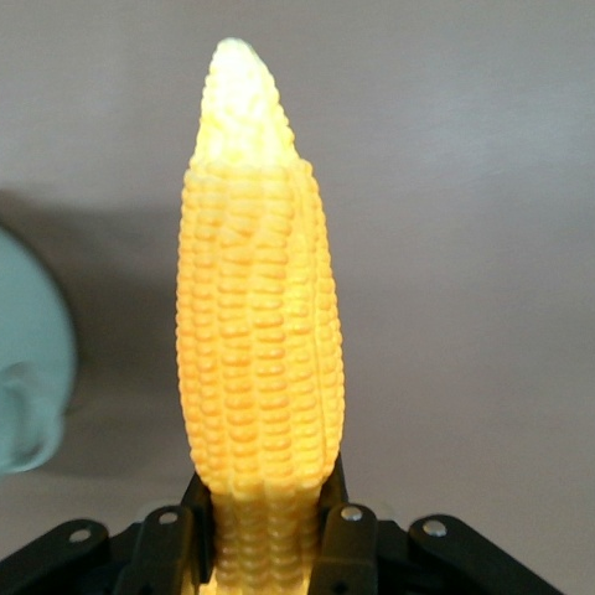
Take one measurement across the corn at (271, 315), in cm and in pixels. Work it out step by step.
Physical size ≈ 4.1 cm
Edges: (177, 322), (336, 311)
Size in pixels = √((336 - 177)² + (322 - 311)²) = 159 px
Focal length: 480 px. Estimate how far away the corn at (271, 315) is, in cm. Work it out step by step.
Depth = focal length × physical size / size in pixels = 480 × 4.1 / 159 = 12.4 cm
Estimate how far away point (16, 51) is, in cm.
35.4
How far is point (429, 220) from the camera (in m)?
0.384
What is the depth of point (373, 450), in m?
0.440
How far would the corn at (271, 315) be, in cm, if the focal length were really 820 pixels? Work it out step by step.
Depth = focal length × physical size / size in pixels = 820 × 4.1 / 159 = 21.1 cm
